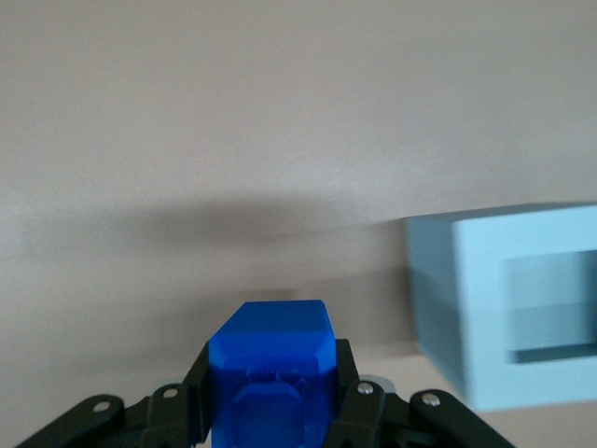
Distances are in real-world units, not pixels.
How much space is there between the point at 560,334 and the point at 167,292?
22.7cm

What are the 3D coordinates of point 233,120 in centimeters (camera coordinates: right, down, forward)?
(-4.6, -6.9, 23.8)

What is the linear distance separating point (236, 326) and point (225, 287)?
0.327 feet

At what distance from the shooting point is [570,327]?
0.566ft

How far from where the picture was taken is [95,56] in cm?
23.5

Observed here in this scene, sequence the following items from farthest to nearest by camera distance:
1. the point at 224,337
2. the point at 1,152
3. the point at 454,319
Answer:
the point at 1,152 > the point at 454,319 > the point at 224,337

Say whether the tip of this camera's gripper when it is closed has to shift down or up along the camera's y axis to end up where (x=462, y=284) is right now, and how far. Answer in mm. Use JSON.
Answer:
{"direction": "up", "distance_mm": 26}

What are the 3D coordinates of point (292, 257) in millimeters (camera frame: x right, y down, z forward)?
(-7, 22, 242)

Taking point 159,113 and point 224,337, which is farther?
point 159,113

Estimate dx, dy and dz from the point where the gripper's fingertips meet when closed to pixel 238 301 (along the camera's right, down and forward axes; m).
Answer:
(-0.034, -0.001, 0.087)

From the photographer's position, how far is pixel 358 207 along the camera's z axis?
24.1cm

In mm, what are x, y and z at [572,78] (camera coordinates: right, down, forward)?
(181, -98, 239)

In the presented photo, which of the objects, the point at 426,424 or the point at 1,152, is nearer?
the point at 426,424

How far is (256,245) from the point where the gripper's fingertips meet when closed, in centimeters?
9.7

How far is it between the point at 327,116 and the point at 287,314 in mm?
137

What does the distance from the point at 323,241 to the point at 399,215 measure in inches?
2.13

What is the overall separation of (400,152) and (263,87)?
10.1 cm

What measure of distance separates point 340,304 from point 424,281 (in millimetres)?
60

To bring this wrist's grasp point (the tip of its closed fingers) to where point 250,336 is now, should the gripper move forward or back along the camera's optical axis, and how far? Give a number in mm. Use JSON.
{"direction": "back", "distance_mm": 23}

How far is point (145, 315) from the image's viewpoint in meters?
0.242

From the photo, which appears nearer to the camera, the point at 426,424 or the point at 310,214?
the point at 426,424

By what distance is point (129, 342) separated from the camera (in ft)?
0.794

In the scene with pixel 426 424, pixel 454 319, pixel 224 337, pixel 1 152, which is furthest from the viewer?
pixel 1 152

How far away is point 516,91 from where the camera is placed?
0.239 metres

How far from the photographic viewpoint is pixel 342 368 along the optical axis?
0.397 ft

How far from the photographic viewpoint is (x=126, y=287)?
0.790 ft

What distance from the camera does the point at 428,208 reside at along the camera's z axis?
9.51 inches
